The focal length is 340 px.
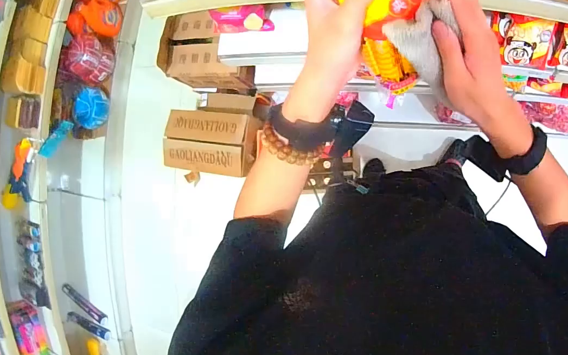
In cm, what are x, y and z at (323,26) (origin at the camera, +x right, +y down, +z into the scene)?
(3.3, -13.2, 27.1)

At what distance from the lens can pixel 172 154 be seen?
1.39m

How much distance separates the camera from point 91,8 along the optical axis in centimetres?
138.0

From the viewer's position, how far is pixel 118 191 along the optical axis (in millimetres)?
1849

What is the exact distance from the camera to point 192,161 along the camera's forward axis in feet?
4.56

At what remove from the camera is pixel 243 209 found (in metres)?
0.42

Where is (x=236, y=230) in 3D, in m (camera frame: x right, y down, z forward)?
(-0.061, 0.068, 0.418)

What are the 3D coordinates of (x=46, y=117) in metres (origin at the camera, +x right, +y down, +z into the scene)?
(-1.177, -0.262, 1.316)

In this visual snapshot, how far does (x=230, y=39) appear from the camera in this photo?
0.81 metres

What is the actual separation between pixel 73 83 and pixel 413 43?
187.3cm

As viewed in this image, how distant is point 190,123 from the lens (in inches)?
53.21

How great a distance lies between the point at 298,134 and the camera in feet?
1.16

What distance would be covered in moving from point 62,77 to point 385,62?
1861 millimetres

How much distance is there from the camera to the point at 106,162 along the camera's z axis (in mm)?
1732
